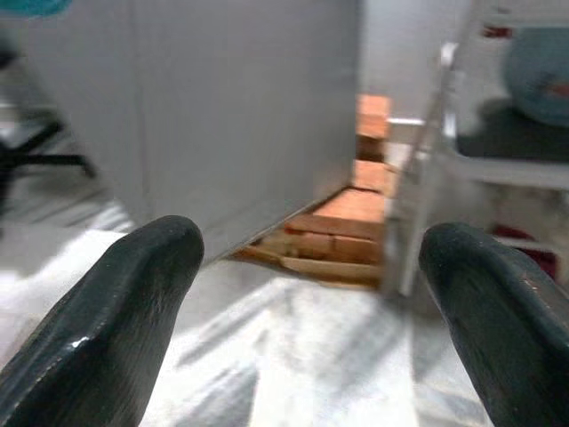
**Question:** Checking: how far is the spot at pixel (504, 279) from my camera right now? (in mm)
**Answer:** Approximately 68 millimeters.

**Question:** please estimate depth for the spot at pixel (543, 221)
(in mm)
**Answer:** Approximately 926 millimeters.

**Question:** What is the depth value of the spot at pixel (332, 173)? (in mm)
**Answer:** Approximately 801 millimeters.

**Question:** Between the spot at pixel (316, 318) and the spot at pixel (490, 362), which is further from where the shot was taken?
**Answer:** The spot at pixel (316, 318).

